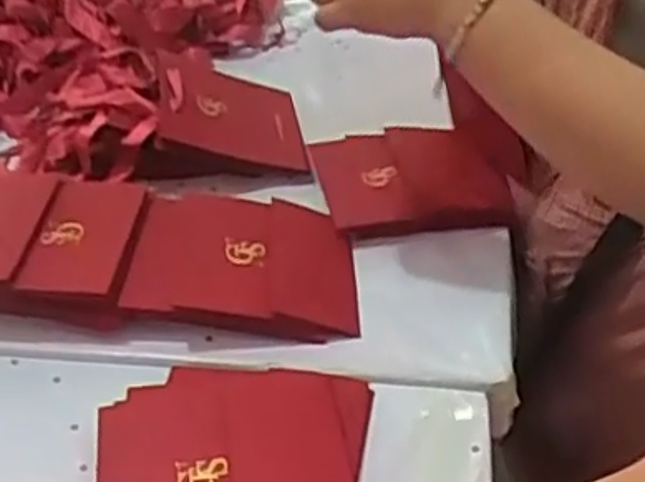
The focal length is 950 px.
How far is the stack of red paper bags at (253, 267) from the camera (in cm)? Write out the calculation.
Edges: (133, 247), (356, 282)
Physical size ≈ 16.9 cm
Size in the image = √((356 − 133)² + (282 − 247)²) = 226 px
Depth = focal length × physical size / size in the image = 950 × 16.9 / 226 = 71.0 cm
